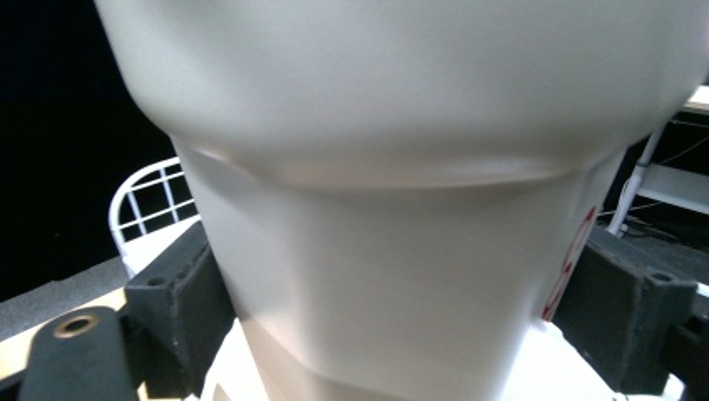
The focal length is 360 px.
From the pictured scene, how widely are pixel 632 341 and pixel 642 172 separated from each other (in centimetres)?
177.5

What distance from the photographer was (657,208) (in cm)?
158.6

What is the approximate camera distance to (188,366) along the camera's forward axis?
68mm

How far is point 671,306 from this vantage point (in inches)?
2.55

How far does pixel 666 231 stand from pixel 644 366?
2.069 m

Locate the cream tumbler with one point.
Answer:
(418, 251)

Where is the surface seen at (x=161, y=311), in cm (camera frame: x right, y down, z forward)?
(-3.4, 2.0, 6.4)

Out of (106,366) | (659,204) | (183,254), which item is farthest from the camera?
(659,204)

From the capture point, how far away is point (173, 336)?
2.59 inches

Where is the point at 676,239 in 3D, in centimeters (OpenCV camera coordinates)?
(146.3, 18.0, 163.7)

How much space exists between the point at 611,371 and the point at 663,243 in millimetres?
2089

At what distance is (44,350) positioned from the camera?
0.056 m

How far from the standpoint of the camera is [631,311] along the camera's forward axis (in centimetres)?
6.7

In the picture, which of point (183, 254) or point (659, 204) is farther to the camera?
point (659, 204)

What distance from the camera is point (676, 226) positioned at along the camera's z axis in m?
1.612

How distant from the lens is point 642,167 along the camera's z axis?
143.9 centimetres
